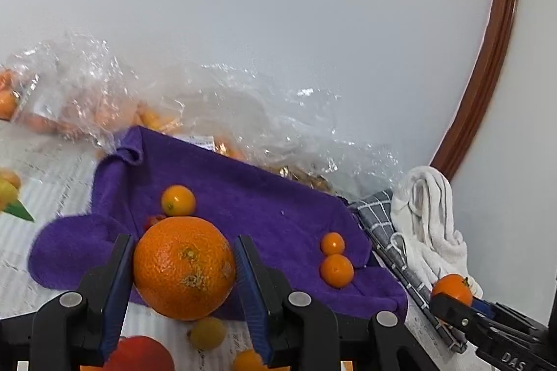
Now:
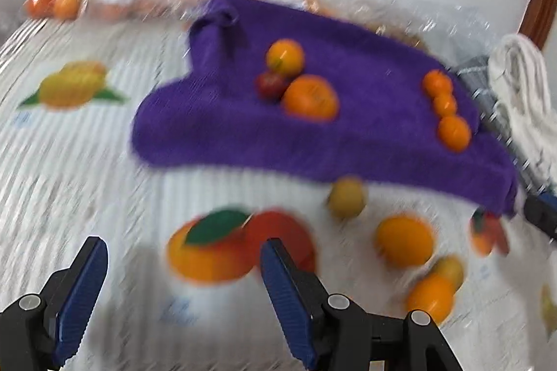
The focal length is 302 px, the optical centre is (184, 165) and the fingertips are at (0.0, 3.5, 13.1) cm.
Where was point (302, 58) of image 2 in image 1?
[193, 204]
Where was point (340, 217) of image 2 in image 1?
[200, 348]
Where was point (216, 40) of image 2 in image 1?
[118, 178]
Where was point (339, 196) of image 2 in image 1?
[198, 333]
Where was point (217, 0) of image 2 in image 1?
[131, 135]
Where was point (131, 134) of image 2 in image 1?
[29, 253]
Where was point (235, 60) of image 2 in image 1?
[132, 198]
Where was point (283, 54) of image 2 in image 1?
[175, 200]
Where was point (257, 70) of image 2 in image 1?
[151, 208]
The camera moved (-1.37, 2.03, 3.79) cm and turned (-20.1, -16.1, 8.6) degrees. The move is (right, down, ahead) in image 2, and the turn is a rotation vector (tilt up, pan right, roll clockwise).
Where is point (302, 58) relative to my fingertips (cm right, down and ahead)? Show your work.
In image 1: (193, 204)
Lens distortion: too large to triangulate
Estimated depth ≈ 23.3 cm
Right of the camera ≈ 10.1 cm
Down from the camera ≈ -9.2 cm
From the fingertips = (right, down, depth) - fingertips = (10.1, -9.2, 23.3) - (0.0, 3.5, 13.1) = (10.1, -12.7, 10.2) cm
Is that point where the fingertips would close? no
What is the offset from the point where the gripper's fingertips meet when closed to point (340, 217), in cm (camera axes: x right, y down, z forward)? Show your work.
In image 1: (200, 348)
Lens distortion: too large to triangulate
Estimated depth ≈ 16.0 cm
Right of the camera ≈ 9.3 cm
Down from the camera ≈ 3.0 cm
From the fingertips = (right, down, depth) - fingertips = (9.3, 3.0, 16.0) - (0.0, 3.5, 13.1) = (9.3, -0.5, 2.9) cm
Is that point where the fingertips would close? no
